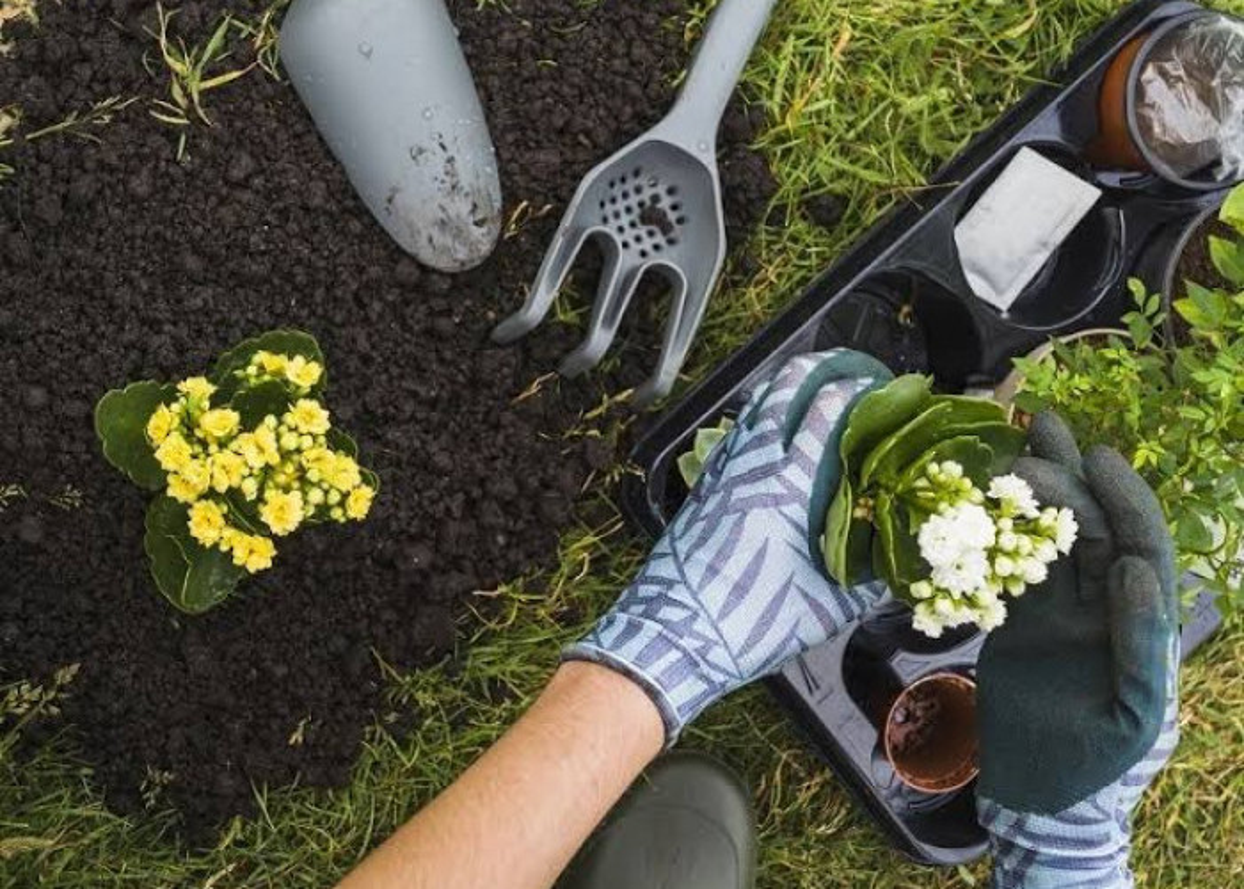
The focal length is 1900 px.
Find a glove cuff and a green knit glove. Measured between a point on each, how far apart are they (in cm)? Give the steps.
Glove cuff: pixel (651, 667), depth ~ 95.7 cm
Green knit glove: pixel (1081, 639), depth ~ 92.3 cm
Offset in the image plane ~ 21.0 cm
Depth offset = 95.7 - 92.3 = 3.4 cm
Total distance = sqrt(offset in the image plane**2 + depth offset**2) = sqrt(21.0**2 + 3.4**2) = 21.3 cm
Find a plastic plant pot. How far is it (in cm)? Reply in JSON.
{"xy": [933, 733], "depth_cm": 108.9}
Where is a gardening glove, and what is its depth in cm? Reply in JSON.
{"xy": [743, 550], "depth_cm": 97.9}
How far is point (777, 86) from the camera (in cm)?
110.5
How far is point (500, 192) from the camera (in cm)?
106.5
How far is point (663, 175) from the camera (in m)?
1.08
